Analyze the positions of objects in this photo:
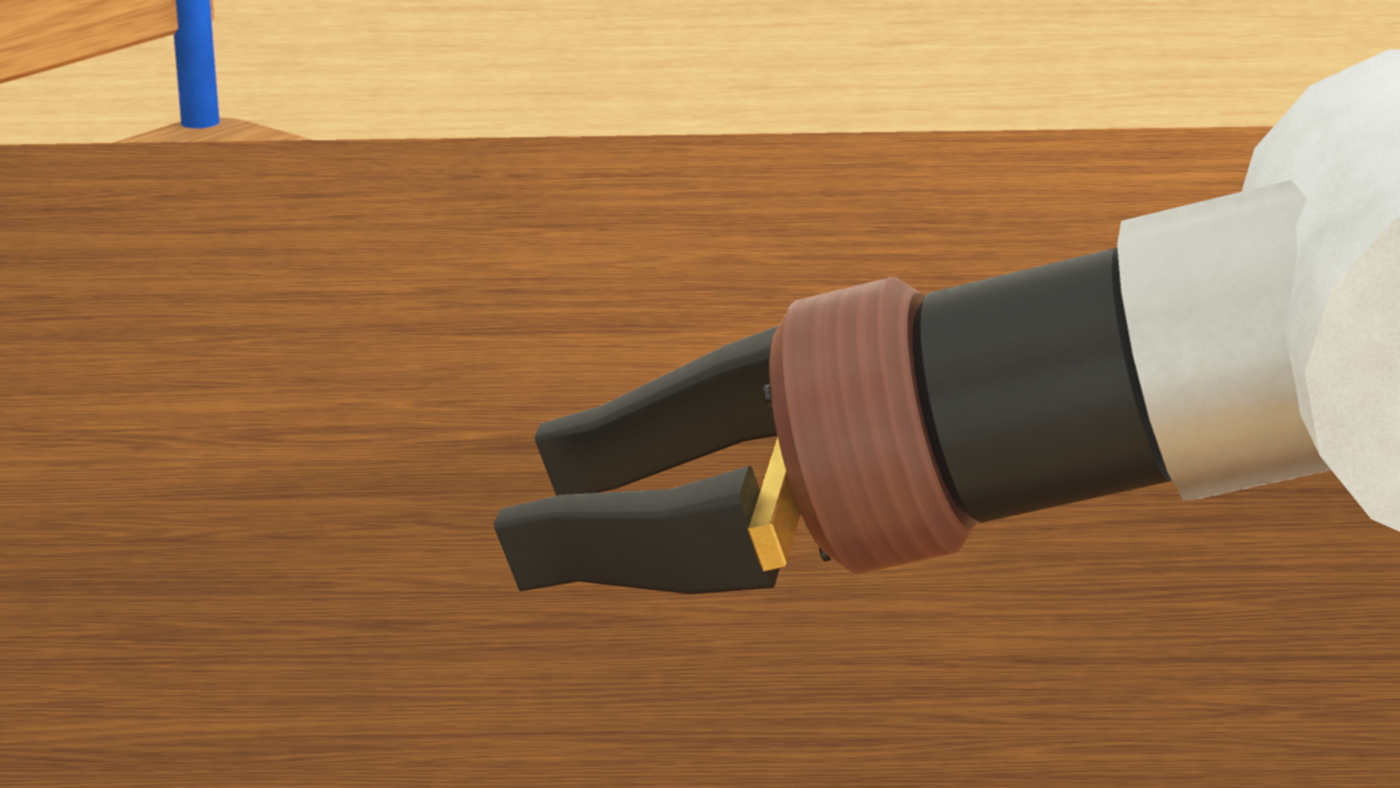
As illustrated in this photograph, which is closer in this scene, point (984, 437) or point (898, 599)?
point (984, 437)

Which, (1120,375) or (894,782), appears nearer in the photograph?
(1120,375)

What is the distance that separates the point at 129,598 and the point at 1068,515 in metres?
0.34

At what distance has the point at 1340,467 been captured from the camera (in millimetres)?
692

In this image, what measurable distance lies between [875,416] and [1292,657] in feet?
1.32

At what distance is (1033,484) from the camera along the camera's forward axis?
2.420 feet

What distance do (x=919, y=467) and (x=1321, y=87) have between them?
0.430ft

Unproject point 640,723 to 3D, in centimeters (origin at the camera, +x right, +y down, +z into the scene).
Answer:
(-1.9, 10.8, 105.6)

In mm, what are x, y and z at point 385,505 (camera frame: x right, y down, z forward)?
(-119, 42, 1220)

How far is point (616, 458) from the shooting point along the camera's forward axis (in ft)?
2.63

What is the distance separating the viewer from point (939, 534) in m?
0.74

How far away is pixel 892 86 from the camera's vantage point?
395.8 cm

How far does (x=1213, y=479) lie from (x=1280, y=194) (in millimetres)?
66

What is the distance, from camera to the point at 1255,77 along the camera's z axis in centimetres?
396.4

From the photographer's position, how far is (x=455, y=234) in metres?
1.50

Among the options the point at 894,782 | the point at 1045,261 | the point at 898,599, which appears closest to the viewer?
the point at 894,782

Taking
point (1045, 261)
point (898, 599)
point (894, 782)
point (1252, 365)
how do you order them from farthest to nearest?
point (1045, 261)
point (898, 599)
point (894, 782)
point (1252, 365)

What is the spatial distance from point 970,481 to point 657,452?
3.90 inches

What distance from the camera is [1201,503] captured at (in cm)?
120.7

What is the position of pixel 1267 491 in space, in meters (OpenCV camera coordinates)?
(0.214, 0.037, 1.216)

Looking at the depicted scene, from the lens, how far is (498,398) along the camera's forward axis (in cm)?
131.5

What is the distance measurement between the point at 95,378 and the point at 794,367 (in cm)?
66.2

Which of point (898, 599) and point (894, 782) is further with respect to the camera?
point (898, 599)
